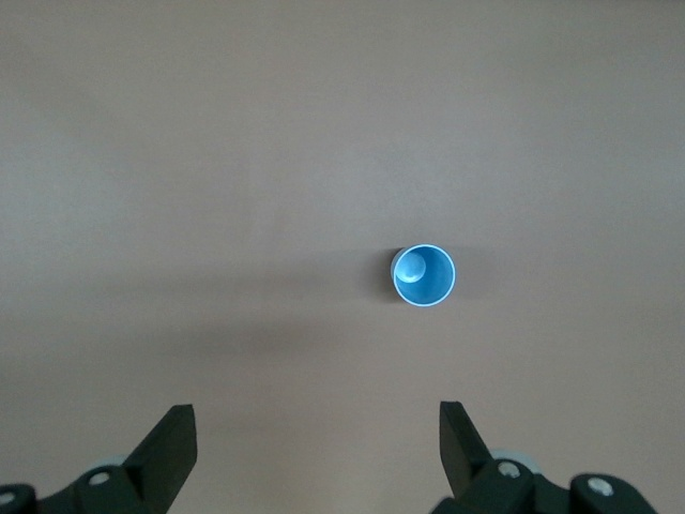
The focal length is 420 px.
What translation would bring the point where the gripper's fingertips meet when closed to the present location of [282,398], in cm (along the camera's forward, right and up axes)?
(48.2, -8.8, -15.9)

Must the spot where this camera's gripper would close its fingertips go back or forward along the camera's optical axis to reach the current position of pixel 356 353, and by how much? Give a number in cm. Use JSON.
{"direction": "forward", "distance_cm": 47.8}

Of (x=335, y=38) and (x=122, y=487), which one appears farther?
(x=335, y=38)

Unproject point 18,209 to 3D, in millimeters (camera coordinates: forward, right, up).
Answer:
(615, -490, 74)

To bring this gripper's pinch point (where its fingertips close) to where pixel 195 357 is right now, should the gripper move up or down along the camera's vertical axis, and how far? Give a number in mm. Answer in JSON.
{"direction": "down", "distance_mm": 92}

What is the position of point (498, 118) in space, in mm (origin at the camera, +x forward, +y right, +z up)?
(612, 227, 209)

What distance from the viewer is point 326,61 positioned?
1.975 feet

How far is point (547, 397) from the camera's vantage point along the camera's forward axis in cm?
65.1

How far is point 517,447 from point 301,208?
0.509m

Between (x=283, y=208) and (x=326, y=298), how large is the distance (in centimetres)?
15.1

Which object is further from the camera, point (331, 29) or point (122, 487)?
point (331, 29)

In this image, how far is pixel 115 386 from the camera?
2.102ft

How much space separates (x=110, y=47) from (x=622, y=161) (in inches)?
30.58

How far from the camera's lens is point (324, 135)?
611mm

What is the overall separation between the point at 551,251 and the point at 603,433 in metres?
0.308

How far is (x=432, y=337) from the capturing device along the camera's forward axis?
641 millimetres

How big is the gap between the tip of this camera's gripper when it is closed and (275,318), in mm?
482

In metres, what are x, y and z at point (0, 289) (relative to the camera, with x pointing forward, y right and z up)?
(0.625, -0.525, -0.047)

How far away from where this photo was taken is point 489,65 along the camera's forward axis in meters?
0.606

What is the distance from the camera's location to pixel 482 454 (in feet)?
0.375

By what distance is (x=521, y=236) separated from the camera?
628mm

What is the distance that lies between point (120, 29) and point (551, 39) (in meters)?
0.630

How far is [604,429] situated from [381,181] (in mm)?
532

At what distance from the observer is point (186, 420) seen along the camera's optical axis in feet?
0.466
